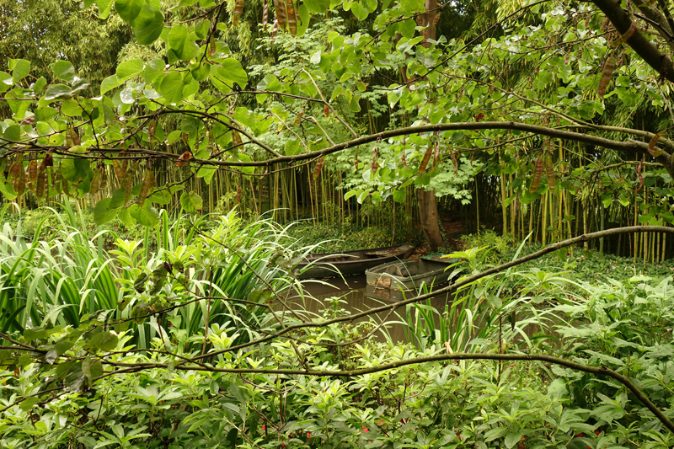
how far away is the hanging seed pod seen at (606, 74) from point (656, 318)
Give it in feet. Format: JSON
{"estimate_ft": 2.8}
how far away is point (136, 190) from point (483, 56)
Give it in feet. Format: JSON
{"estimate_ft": 3.5}
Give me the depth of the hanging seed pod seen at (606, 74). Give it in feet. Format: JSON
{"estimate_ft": 3.6}
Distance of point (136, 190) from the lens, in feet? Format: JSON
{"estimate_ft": 3.6}
